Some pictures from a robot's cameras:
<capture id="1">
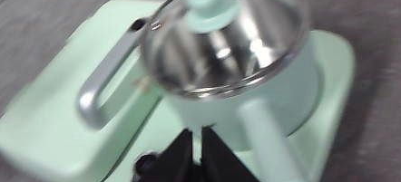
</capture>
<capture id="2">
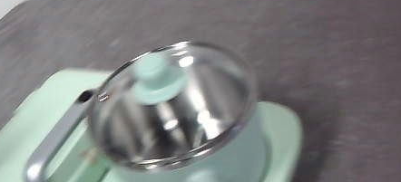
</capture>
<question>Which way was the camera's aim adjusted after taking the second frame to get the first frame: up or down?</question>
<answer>Down</answer>
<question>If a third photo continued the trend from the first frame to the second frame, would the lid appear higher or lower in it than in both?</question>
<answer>Lower</answer>
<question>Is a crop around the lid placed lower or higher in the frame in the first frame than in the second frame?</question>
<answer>Higher</answer>
